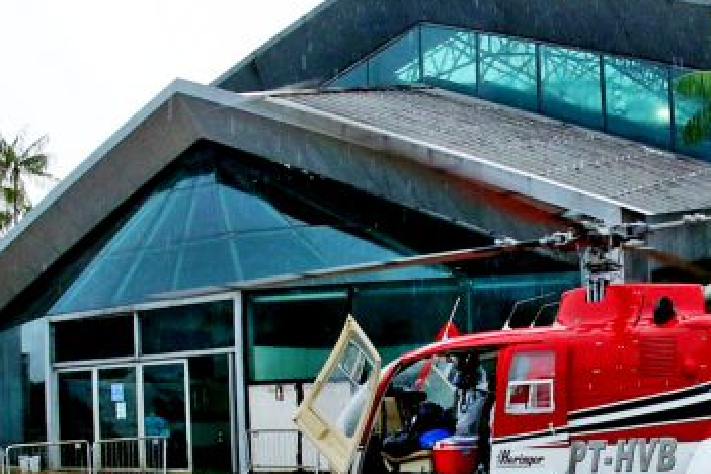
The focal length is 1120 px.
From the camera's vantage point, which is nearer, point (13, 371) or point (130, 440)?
point (130, 440)

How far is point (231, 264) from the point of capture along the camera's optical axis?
76.5ft

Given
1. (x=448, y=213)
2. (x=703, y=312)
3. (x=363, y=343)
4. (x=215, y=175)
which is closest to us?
(x=703, y=312)

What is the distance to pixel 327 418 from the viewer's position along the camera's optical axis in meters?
12.1

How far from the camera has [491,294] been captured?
20.1 meters

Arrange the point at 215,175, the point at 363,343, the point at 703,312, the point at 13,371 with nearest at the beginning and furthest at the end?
the point at 703,312 → the point at 363,343 → the point at 215,175 → the point at 13,371

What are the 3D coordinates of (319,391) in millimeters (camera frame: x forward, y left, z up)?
(12153, 383, -1661)

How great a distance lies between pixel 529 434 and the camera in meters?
9.75

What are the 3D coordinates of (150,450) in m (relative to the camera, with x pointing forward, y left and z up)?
(24.54, 4.29, -4.56)

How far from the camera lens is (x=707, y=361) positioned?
30.1 ft

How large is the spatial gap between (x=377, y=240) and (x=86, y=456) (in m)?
9.91

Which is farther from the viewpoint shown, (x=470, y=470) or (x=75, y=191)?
(x=75, y=191)

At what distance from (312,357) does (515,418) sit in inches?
503

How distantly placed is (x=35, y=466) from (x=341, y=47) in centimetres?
1348

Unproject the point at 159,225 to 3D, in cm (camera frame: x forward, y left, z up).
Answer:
(2549, 419, 20)

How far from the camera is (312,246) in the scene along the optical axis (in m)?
22.0

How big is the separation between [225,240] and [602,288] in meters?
14.3

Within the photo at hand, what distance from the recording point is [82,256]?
27.7m

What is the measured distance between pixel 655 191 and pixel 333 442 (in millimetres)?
9828

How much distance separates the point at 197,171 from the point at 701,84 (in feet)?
35.2

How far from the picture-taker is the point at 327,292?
22.1 metres

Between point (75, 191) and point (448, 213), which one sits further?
point (75, 191)

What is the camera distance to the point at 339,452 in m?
11.4
